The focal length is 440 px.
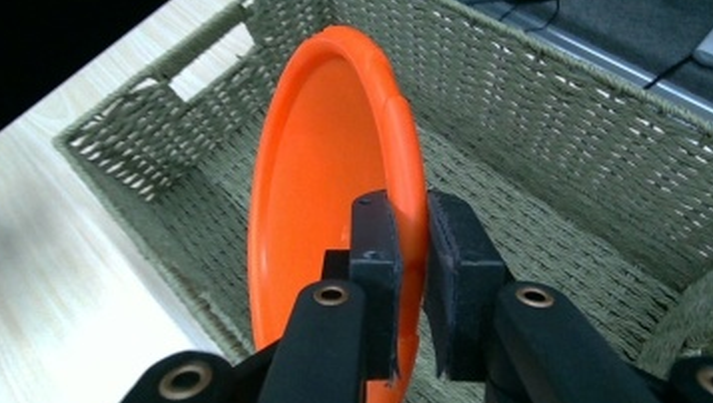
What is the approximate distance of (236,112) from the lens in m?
0.407

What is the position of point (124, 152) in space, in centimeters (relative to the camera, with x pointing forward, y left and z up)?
(35.0, 18.6, 4.0)

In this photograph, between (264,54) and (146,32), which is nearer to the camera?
(264,54)

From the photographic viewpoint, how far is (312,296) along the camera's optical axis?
7.0 cm

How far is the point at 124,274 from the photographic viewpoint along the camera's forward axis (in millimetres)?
389

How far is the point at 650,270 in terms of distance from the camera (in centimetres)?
30.8

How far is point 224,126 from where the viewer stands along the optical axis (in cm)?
41.0

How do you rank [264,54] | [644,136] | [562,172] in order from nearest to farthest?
1. [644,136]
2. [562,172]
3. [264,54]

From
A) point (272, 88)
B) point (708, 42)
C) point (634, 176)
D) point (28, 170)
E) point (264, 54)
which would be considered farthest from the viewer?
point (708, 42)

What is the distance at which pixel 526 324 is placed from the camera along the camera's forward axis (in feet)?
0.203

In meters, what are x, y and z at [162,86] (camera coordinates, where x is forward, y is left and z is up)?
(0.336, 0.150, 0.089)

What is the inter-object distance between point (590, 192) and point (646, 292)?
81mm

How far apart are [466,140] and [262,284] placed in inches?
8.73

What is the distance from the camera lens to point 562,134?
12.22 inches

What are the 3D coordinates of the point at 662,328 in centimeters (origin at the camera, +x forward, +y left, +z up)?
(28.2, -20.1, -8.3)

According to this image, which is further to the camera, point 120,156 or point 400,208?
point 120,156

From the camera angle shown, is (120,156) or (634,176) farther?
(120,156)

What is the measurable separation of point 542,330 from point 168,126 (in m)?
0.362

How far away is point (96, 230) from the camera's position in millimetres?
415

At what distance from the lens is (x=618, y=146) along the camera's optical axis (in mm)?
282

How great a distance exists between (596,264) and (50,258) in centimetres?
47.4

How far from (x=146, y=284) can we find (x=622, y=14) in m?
1.531

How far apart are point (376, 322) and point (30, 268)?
1.503 feet
